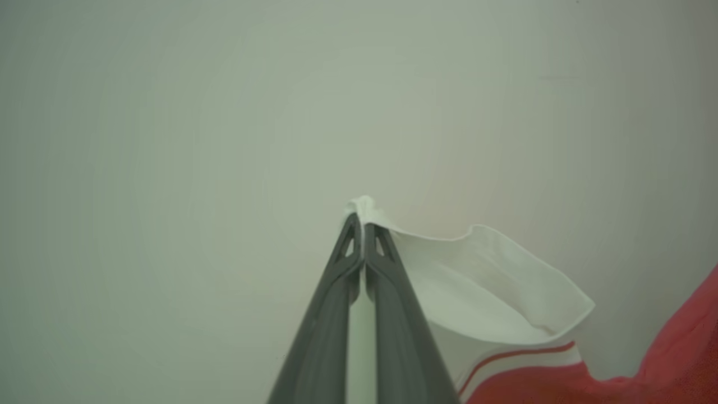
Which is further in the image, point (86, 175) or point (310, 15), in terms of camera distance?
point (310, 15)

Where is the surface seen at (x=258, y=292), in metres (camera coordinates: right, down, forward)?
(-0.118, 0.090, 0.312)

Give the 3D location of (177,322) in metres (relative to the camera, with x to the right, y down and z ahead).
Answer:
(-0.175, 0.103, 0.253)

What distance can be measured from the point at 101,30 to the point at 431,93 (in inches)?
14.15

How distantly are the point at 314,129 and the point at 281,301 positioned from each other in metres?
0.207

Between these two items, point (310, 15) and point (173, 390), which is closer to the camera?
point (173, 390)

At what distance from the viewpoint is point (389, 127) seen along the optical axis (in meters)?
0.331

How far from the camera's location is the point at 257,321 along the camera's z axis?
0.313 metres

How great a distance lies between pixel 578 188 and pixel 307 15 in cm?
42.7

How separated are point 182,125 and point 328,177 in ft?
0.537

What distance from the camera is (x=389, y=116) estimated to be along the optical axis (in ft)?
1.081

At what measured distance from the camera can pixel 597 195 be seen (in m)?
0.386

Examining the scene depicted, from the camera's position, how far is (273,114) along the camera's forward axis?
302 mm

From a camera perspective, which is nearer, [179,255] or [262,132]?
[179,255]

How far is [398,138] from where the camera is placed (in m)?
0.335

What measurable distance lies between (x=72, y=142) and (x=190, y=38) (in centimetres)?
15.6

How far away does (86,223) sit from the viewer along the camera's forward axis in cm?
23.7

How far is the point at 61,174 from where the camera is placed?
0.238m

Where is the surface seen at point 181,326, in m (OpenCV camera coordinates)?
(-0.172, 0.108, 0.254)

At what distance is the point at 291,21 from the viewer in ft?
0.962

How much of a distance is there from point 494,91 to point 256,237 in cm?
35.7
